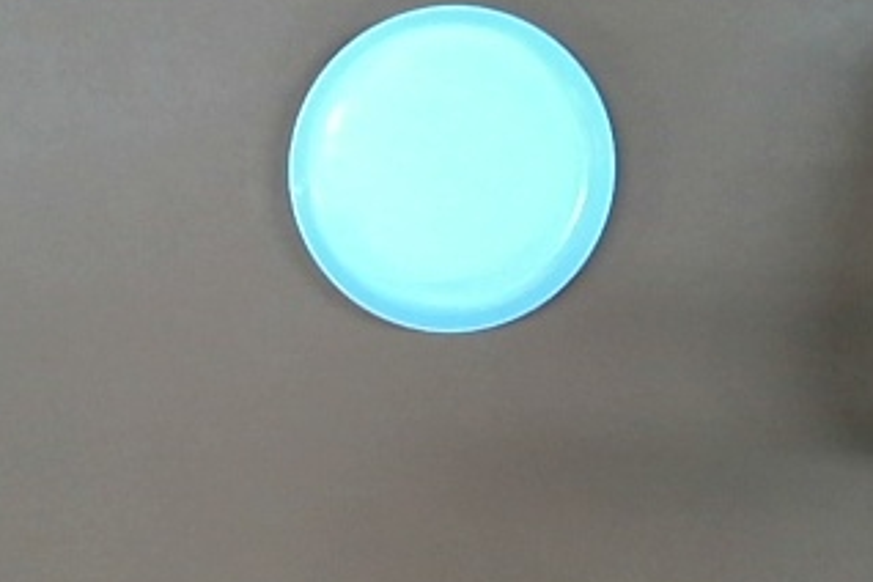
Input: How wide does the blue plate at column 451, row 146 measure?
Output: About 18.7 cm.
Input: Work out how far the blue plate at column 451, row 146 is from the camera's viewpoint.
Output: About 61.5 cm from the camera.
